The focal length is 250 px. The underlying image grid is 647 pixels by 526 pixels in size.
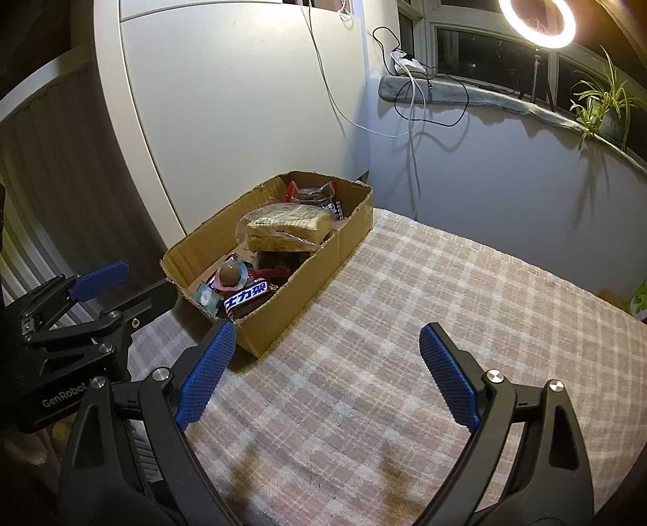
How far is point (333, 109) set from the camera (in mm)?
543

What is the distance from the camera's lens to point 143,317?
0.103 meters

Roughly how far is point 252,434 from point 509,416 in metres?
0.200

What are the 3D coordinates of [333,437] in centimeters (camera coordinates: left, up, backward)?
(-0.7, -15.0, -16.6)

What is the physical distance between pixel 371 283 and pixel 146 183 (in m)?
0.324

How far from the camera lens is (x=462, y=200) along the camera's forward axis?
663 mm

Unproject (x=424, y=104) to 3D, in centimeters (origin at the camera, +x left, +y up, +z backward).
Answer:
(-27.1, 41.2, -55.1)

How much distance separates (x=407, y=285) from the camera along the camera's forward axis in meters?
0.281

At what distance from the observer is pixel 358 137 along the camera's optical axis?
681 mm

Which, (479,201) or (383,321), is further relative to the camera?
(479,201)

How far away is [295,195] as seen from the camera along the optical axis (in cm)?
37.4

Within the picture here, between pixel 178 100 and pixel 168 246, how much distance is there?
0.218 meters

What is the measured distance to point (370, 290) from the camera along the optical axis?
28.1 centimetres

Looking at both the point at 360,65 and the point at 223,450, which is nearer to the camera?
the point at 223,450

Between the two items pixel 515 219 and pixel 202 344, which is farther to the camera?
pixel 515 219

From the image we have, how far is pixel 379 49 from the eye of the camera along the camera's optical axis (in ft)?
1.872

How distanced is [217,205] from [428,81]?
0.602 metres
